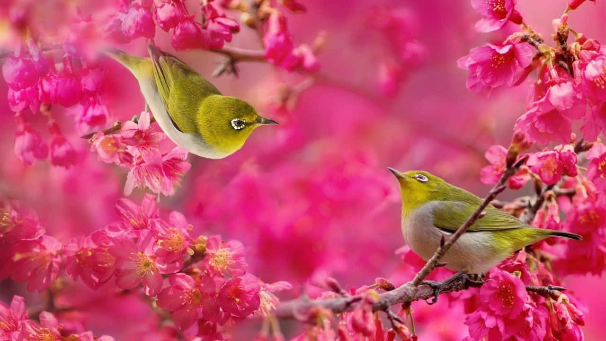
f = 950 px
How far should the jaws open to grab the cluster of blossoms located at (143, 157)?
Options: 7.0 cm | 4.6 cm
4.6 cm

How wide is the perched bird located at (450, 213), so I know how far to open the claw?
Options: 10.3 cm | 4.1 cm | 6.5 cm | 2.6 cm
4.1 cm

What's the grasp width for the brown branch located at (410, 286)?
0.9 cm

How far does the camera sit from the perched bird located at (450, 213)?
Options: 14.7 cm | 27.3 cm | 94.0 cm | 50.7 cm
50.7 cm

